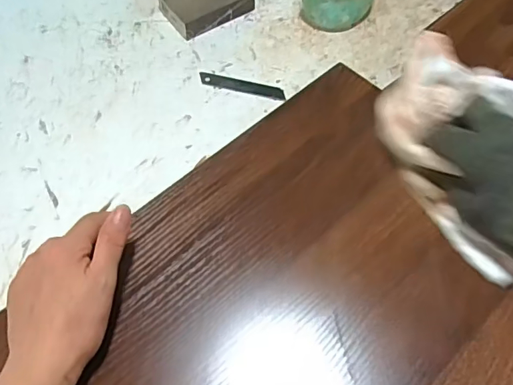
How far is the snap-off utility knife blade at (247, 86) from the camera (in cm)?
52.7
